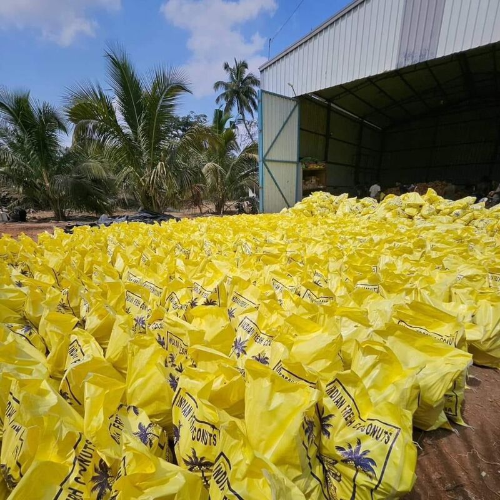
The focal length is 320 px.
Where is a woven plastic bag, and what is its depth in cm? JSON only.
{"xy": [431, 374], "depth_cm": 130.9}
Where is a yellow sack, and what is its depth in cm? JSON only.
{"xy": [195, 423], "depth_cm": 103.1}
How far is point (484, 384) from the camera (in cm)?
172.1
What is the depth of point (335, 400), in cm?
113.1
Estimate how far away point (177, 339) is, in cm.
146.4
